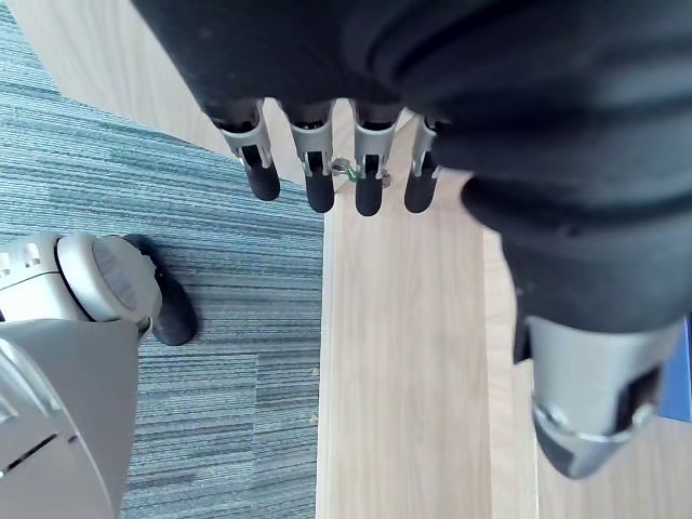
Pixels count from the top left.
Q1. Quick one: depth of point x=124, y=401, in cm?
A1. 23.1

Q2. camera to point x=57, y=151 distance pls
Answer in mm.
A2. 504

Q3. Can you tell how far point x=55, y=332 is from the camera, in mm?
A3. 202

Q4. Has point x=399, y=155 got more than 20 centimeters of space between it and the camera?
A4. Yes

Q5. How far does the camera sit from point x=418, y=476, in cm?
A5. 60.8

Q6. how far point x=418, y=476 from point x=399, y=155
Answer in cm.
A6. 56.7

